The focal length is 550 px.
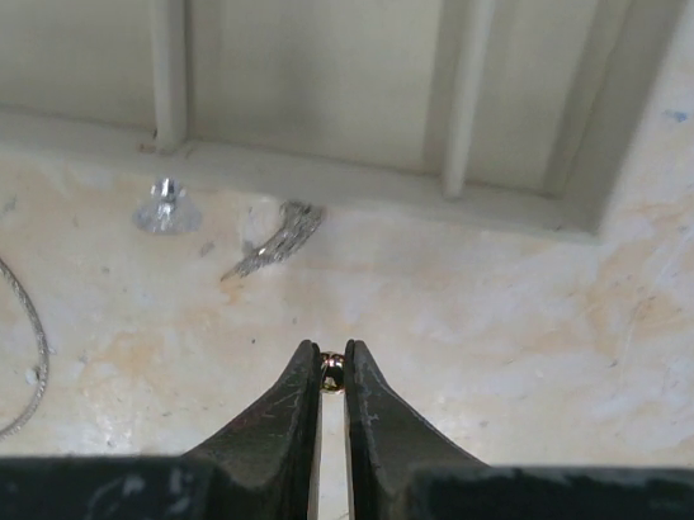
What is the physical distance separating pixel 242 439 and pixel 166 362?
0.12m

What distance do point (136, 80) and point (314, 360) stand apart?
0.300 ft

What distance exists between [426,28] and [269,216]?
69mm

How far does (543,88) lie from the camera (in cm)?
15.0

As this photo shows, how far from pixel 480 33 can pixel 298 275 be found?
0.09m

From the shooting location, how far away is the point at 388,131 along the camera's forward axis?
15.6cm

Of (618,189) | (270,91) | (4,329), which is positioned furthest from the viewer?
(4,329)

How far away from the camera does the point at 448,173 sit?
143 mm

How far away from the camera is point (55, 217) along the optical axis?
16.9 centimetres

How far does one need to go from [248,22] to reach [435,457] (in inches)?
4.70

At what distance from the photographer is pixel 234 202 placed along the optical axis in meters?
0.17

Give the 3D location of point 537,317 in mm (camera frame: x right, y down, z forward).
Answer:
(63, 19, 182)

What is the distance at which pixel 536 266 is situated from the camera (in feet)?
0.57

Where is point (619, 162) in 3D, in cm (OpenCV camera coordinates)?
(6.5, -2.3, 13.0)

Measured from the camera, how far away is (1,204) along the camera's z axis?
167 mm

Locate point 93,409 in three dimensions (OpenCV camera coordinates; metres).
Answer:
(-0.095, 0.056, 0.203)

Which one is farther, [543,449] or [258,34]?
[543,449]

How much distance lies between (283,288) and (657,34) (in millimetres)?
124

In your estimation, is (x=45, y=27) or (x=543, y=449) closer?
(x=45, y=27)

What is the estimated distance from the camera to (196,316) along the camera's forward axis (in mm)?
184

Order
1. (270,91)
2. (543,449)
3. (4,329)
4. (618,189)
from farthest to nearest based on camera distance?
(543,449), (4,329), (270,91), (618,189)

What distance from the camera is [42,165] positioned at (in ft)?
0.53

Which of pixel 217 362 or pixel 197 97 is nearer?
pixel 197 97
